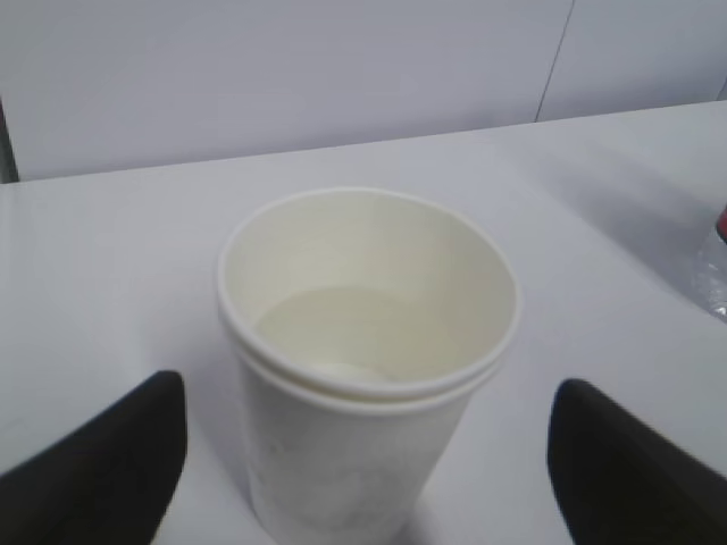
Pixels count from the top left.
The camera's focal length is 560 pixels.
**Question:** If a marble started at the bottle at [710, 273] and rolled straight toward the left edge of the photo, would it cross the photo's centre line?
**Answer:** yes

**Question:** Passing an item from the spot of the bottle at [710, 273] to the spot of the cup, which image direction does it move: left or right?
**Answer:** left

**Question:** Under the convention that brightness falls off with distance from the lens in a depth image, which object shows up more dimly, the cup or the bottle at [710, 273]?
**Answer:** the bottle

